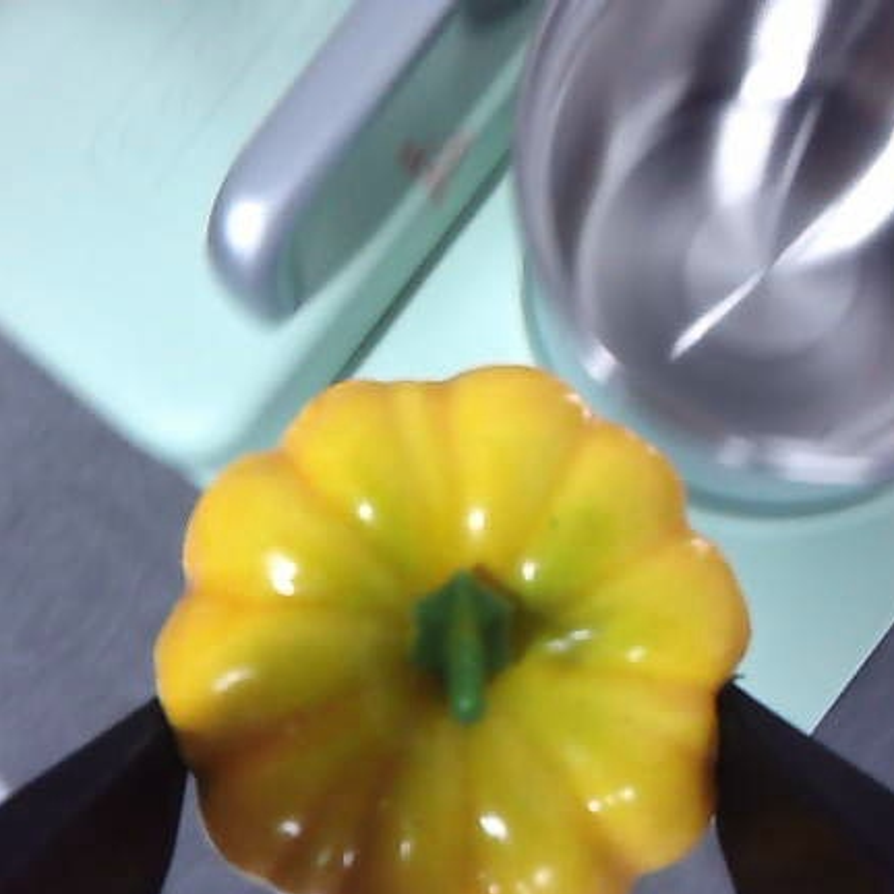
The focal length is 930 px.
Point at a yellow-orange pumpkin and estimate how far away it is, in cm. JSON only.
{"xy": [452, 652], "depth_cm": 9.9}
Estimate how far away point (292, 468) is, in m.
0.111
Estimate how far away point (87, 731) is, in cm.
36.3
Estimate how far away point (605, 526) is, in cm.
10.8
